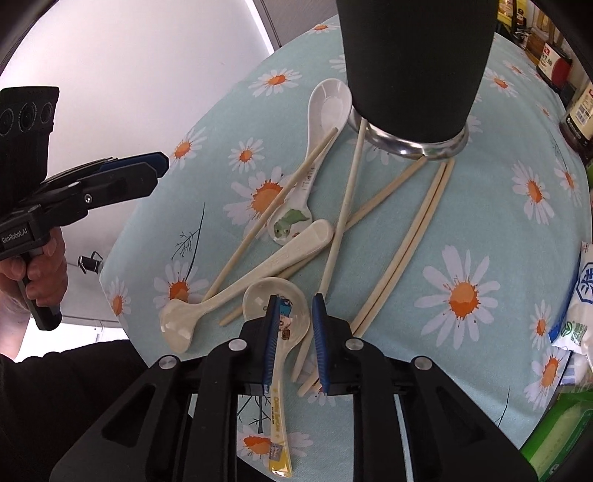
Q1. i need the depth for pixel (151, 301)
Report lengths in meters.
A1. approx. 0.170 m

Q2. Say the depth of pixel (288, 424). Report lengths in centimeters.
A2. approx. 11.8 cm

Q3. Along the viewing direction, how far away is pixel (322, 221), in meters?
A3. approx. 0.140 m

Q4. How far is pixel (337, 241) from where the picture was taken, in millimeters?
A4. approx. 139 mm

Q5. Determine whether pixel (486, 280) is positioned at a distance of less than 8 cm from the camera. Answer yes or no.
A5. no

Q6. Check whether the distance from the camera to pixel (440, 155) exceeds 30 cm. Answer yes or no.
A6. no

